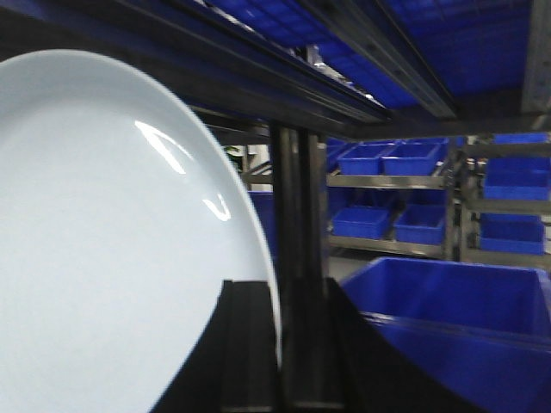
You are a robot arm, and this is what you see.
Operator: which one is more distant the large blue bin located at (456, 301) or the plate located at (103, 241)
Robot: the large blue bin
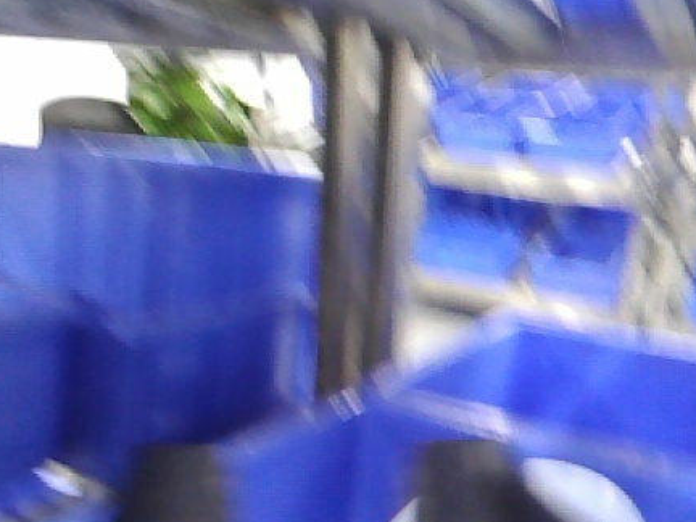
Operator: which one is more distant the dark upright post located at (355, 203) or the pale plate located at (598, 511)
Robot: the dark upright post
